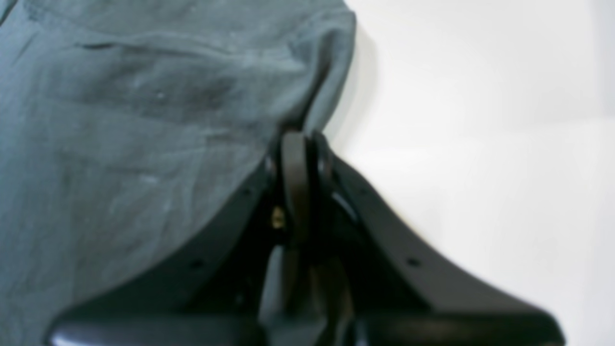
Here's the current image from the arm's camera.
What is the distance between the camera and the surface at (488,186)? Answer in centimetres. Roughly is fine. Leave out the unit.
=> 11
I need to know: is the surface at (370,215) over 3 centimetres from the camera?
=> yes
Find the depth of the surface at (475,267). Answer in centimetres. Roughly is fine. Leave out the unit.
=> 11
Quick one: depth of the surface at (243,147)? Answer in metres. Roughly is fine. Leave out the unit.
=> 0.12
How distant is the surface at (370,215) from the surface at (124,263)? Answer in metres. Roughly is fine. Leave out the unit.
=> 0.12
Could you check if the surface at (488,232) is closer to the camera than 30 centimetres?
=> yes
